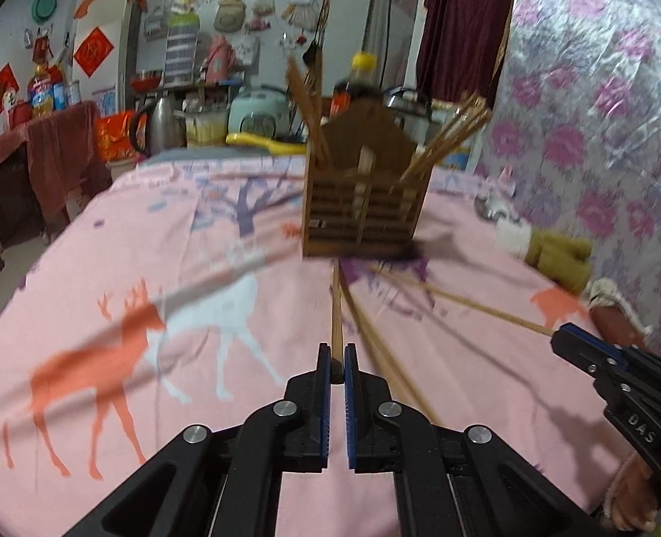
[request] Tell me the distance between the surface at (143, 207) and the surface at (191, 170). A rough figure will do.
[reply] 17 centimetres
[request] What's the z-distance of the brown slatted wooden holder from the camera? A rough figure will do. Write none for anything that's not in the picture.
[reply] 34 centimetres
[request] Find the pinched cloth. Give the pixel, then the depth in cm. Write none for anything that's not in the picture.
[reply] none
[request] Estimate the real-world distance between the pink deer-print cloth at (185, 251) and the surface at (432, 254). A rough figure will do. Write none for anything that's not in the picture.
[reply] 34 centimetres
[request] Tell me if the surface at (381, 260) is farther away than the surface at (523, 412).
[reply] yes
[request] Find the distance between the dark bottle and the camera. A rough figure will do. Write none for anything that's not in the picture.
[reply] 34 centimetres
